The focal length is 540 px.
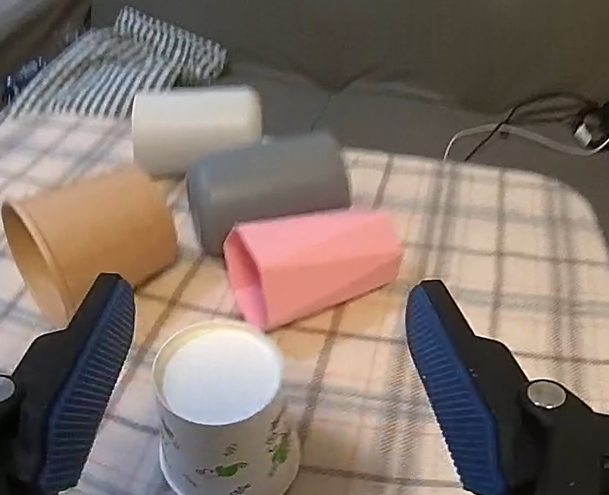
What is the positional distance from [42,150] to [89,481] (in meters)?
0.347

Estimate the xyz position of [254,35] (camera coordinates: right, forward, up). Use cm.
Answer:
(-10.0, 101.7, 42.6)

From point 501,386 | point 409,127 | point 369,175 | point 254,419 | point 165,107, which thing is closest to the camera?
point 501,386

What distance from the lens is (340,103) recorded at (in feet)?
3.208

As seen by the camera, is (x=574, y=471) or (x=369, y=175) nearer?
(x=574, y=471)

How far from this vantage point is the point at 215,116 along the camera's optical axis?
0.413 metres

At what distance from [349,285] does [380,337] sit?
0.041 metres

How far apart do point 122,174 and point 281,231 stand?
0.110 m

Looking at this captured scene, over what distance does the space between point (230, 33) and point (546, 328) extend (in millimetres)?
908

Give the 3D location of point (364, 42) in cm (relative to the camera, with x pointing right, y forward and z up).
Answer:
(11.9, 96.8, 38.9)

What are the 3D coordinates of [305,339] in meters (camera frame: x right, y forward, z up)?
(0.001, 0.332, -0.058)

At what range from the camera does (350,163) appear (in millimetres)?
473

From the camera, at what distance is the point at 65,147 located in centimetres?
48.0

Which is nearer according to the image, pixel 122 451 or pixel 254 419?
pixel 254 419

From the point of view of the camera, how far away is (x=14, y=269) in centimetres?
35.9

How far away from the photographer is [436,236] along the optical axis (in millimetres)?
405

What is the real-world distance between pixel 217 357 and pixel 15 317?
19.0cm

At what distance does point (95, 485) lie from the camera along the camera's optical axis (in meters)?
0.249

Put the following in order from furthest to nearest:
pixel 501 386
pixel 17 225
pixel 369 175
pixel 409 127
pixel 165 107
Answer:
1. pixel 409 127
2. pixel 369 175
3. pixel 165 107
4. pixel 17 225
5. pixel 501 386

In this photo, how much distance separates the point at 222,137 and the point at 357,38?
65.6 centimetres

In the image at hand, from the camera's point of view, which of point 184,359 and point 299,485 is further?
point 299,485

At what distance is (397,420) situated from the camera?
0.951ft

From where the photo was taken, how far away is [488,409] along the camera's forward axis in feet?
0.261
